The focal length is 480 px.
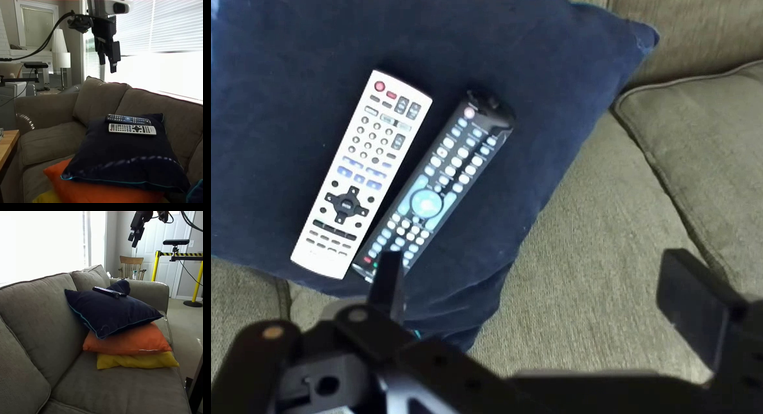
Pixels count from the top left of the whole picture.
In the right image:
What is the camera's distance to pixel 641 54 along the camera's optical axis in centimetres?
51.0

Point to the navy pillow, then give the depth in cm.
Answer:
(285, 97), 36.1 cm

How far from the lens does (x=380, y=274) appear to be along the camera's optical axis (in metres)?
0.14

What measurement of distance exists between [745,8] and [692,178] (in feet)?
1.18

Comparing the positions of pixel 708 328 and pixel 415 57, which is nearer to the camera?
pixel 708 328

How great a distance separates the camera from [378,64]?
0.36 metres

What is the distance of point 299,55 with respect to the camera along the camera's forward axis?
351 millimetres

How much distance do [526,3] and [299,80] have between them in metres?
0.20

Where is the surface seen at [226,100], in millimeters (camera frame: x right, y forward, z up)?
(-205, 360, 84)

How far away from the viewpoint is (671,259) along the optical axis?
157 millimetres

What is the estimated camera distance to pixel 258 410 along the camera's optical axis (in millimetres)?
82

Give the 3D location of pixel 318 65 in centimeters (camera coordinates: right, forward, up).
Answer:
(-12.9, 35.5, 10.9)

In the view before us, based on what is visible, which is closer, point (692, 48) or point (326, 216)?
point (326, 216)

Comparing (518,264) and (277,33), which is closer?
(277,33)

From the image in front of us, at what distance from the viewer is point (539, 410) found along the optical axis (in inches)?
3.01

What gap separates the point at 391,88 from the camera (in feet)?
1.18

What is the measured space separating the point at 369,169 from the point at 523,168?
0.14 m

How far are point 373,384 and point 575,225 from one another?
0.56 meters
